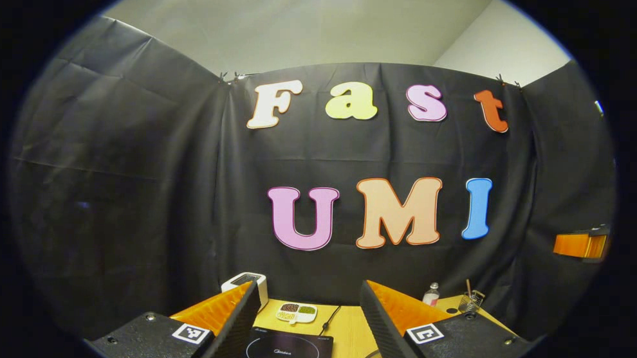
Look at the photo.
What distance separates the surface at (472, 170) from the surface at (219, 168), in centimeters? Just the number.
115.6
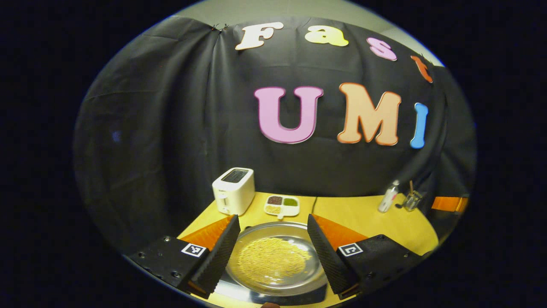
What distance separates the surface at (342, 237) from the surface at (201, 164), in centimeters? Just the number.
72.9
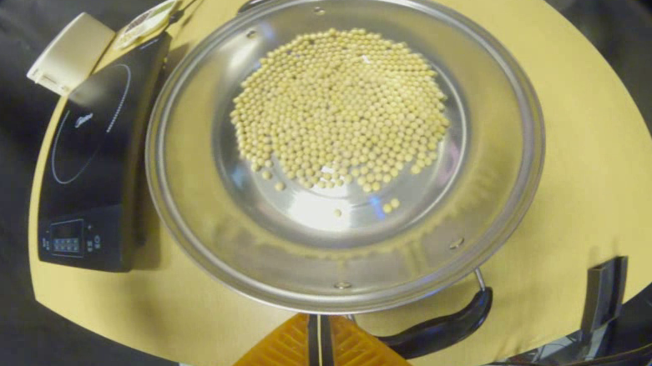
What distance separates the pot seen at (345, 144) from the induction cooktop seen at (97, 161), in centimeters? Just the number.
26.4
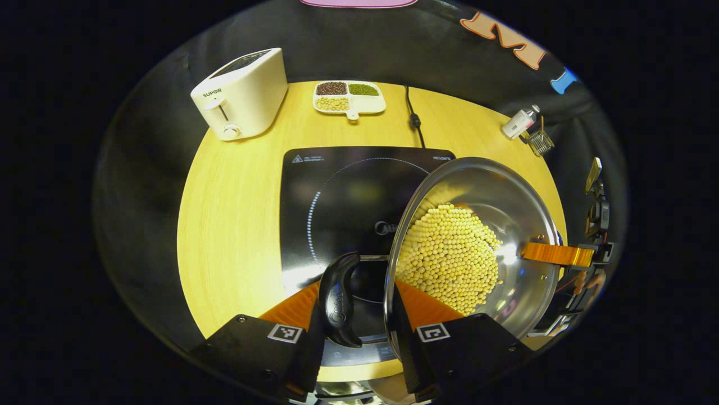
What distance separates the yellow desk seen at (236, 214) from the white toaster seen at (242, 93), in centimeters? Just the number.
20.4
